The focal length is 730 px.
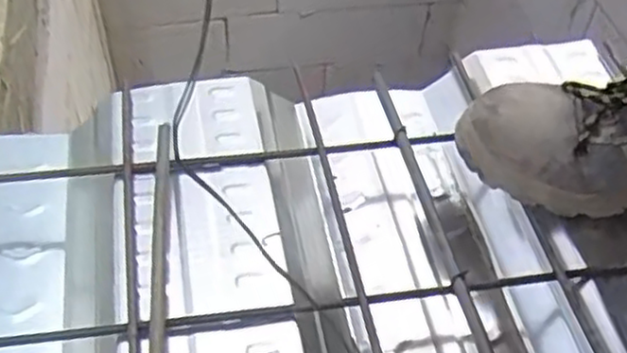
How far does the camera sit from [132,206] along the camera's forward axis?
563 millimetres

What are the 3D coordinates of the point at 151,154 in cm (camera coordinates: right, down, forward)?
(-13.4, -1.7, 59.6)

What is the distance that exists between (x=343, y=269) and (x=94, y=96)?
1151mm

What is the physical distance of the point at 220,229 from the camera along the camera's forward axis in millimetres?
542

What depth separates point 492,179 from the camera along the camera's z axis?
0.555 m

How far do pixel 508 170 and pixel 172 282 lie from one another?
0.262 meters

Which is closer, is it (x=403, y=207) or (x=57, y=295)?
(x=57, y=295)

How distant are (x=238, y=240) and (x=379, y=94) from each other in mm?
236

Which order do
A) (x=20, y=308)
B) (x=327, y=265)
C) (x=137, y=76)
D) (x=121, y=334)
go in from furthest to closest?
(x=137, y=76) > (x=327, y=265) > (x=20, y=308) > (x=121, y=334)

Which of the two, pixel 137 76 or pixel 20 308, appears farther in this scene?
pixel 137 76

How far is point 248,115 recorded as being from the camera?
68.2 cm

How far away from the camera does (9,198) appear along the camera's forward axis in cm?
58.7

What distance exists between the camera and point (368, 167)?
658mm

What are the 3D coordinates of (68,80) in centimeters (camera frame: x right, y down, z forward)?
(-49.7, -19.2, 147.0)

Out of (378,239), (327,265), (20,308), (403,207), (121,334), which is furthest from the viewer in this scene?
(327,265)

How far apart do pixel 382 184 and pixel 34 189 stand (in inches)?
11.83

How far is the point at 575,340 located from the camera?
56.9 cm

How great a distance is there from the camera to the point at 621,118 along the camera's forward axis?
0.527 m

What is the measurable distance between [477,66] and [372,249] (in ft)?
0.750

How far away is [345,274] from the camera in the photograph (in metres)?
0.574

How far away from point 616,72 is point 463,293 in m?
0.370

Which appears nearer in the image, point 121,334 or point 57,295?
point 121,334

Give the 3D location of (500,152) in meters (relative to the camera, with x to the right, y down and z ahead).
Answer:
(0.139, -0.017, 0.549)
